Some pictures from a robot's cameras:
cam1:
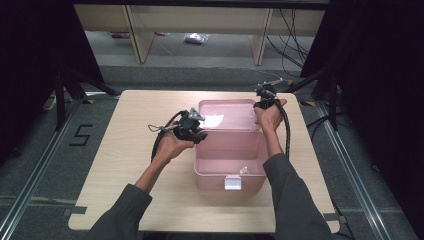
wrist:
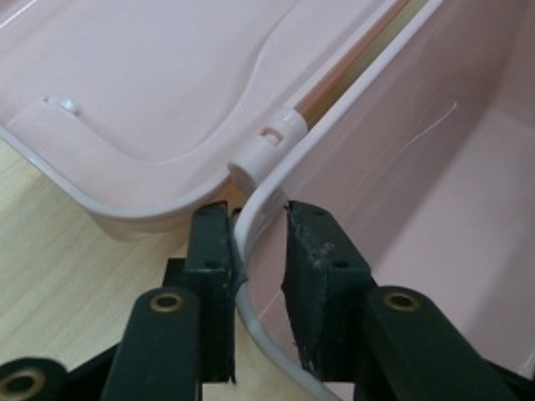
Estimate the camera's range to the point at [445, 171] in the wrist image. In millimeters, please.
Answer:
241
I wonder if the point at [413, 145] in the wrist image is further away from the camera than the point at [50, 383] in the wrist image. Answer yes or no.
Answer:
yes
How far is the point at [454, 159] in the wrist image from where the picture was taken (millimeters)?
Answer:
245
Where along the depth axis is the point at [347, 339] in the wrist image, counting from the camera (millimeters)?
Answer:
78
